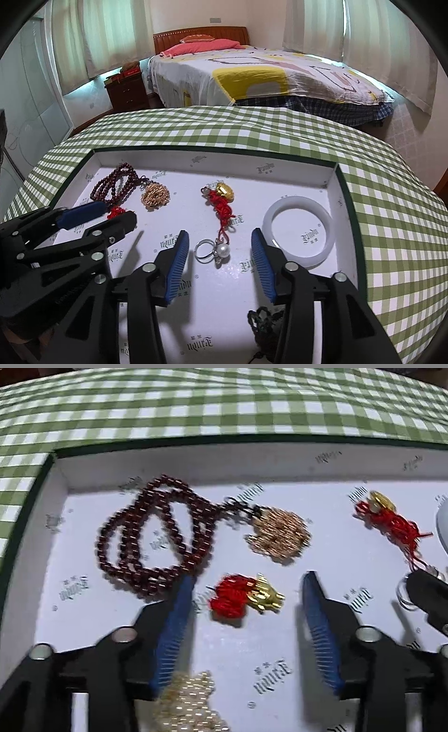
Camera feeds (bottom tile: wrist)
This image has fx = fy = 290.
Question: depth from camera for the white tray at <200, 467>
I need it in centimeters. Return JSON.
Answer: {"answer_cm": 16.8}

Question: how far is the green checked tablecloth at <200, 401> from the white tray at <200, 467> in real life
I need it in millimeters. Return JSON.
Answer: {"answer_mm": 100}

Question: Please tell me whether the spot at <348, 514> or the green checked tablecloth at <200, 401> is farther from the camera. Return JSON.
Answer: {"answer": "green checked tablecloth at <200, 401>"}

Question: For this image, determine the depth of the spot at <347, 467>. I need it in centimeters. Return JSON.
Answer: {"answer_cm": 17.5}

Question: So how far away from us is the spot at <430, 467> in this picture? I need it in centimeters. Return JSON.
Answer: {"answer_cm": 17.6}

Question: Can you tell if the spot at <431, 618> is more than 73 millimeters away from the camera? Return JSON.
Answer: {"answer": true}

